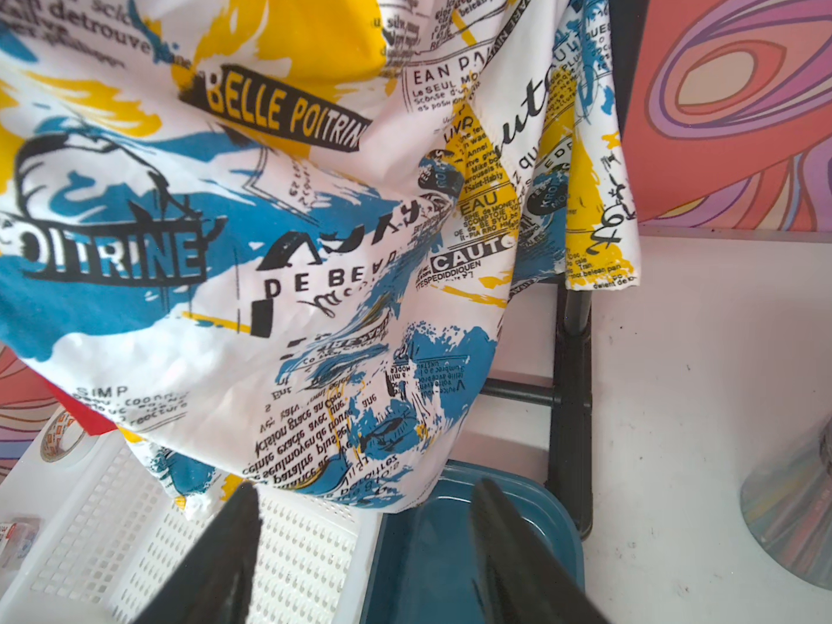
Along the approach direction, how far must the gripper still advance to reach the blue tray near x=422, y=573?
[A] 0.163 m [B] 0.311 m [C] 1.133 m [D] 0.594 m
A
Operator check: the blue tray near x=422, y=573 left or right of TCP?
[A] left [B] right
B
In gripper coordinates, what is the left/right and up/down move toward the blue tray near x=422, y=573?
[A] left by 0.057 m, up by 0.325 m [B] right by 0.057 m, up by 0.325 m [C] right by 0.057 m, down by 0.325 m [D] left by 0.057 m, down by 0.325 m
C
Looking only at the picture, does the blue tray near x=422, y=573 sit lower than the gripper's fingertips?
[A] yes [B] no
A
